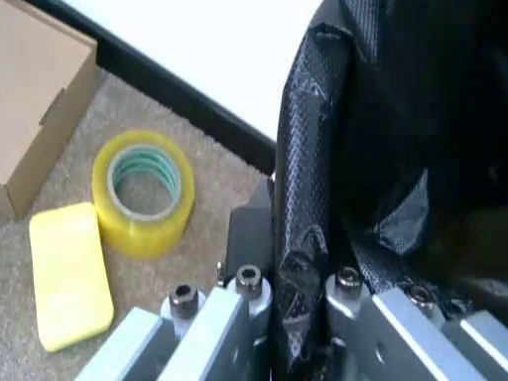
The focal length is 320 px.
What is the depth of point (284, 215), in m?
0.104
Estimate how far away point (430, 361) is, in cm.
6.7
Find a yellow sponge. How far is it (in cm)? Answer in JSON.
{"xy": [75, 308], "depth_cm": 32.5}
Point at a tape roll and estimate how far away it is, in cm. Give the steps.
Location: (137, 233)
Endpoints: (92, 193), (194, 193)
Size in the image = 194 - 92 = 102 px
Actual size ≈ 11.8 cm
Depth = focal length · actual size / size in the image = 320 · 11.8 / 102 = 37.0 cm
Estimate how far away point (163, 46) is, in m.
0.447
